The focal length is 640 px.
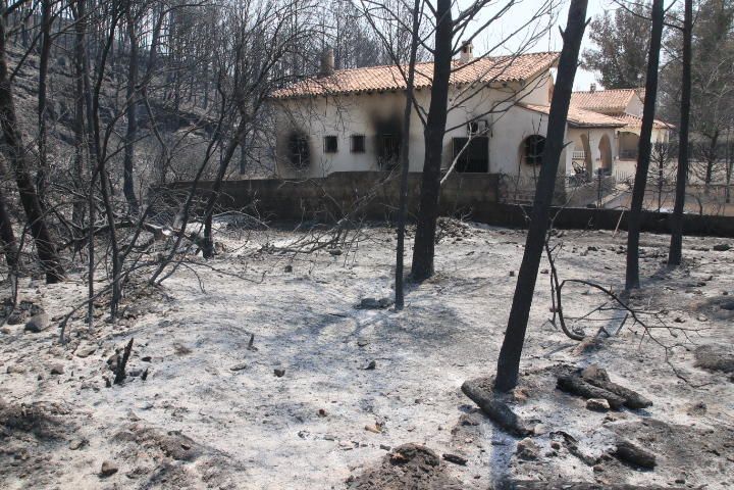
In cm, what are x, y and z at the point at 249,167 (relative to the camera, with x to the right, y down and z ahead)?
(-583, -381, 3172)

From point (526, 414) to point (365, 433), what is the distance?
49.7 inches

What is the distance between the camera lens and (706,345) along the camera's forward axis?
21.0 ft

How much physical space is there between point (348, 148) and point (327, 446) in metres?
19.4

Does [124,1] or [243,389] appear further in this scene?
[124,1]

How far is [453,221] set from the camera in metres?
14.6

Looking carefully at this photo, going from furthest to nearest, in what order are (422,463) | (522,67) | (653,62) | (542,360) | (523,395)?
(522,67), (653,62), (542,360), (523,395), (422,463)

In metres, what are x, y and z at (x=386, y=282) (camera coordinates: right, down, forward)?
(0.29, 0.54, 9.36)

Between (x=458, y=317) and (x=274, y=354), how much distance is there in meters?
2.45

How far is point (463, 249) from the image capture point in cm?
1216

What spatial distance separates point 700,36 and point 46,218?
101 feet

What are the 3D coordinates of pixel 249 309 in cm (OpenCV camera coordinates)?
(-132, 72, 717)

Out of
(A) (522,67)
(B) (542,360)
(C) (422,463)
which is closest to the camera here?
(C) (422,463)

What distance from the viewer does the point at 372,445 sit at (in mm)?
4422

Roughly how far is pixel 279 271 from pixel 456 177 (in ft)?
23.6

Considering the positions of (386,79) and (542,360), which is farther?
(386,79)

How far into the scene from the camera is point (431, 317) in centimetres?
756

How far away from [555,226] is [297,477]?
1206 centimetres

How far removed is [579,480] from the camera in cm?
402

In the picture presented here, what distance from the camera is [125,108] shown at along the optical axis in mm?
6199

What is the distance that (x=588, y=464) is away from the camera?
13.8 ft

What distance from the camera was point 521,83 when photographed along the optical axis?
1948 cm
